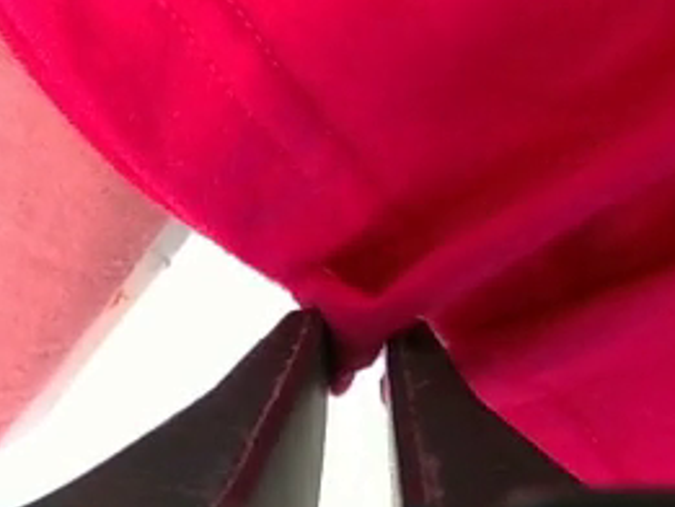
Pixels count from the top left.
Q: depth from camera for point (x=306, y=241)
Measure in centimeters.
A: Around 13.6 centimeters
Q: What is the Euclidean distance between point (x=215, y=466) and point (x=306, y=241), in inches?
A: Around 2.0 inches
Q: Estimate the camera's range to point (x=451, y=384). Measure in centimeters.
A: Around 11.2 centimeters
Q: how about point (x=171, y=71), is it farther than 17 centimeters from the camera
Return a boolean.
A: False
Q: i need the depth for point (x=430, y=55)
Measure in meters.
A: Around 0.128 meters
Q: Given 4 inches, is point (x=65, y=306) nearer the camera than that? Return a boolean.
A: False
